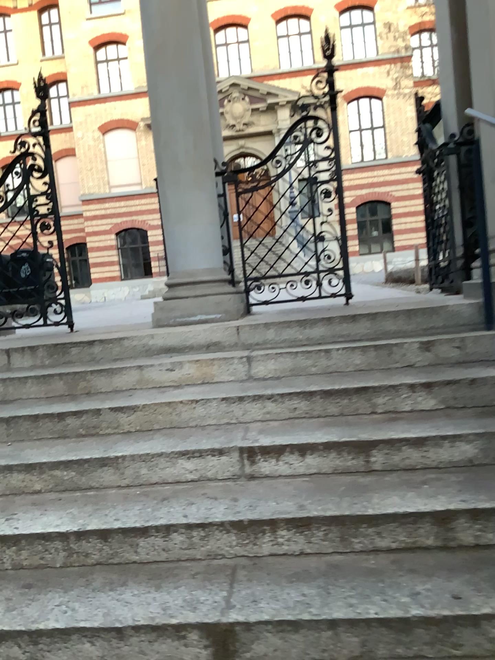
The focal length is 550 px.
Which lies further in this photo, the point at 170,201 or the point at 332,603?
the point at 170,201

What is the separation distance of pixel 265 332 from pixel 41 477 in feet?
4.69

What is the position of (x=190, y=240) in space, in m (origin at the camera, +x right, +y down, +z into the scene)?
(-0.37, -0.55, 3.63)

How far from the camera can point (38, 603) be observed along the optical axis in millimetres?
1666

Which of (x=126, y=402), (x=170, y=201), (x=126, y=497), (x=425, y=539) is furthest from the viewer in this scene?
(x=170, y=201)

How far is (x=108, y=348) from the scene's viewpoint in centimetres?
319

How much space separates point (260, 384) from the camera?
8.57ft

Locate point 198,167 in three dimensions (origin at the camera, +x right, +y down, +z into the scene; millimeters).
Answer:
(-316, -1025, 3613)

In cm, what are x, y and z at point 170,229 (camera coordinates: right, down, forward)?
(-50, -61, 361)

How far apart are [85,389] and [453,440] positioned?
178 centimetres

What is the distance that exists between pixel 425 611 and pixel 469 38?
137 inches

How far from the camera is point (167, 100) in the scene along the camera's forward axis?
3.59 metres

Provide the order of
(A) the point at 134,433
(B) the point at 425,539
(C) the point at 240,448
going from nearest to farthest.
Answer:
(B) the point at 425,539 → (C) the point at 240,448 → (A) the point at 134,433

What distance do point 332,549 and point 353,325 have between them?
1.47 metres

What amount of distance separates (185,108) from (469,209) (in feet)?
6.99

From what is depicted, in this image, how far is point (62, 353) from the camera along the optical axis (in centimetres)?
325

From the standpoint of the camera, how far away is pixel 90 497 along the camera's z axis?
6.87 feet

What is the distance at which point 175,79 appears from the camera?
11.7 feet

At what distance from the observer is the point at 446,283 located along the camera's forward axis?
4098 millimetres

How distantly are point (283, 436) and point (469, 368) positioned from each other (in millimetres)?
981

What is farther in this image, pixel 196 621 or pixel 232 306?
pixel 232 306

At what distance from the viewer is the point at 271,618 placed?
150cm

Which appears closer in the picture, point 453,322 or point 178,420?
point 178,420
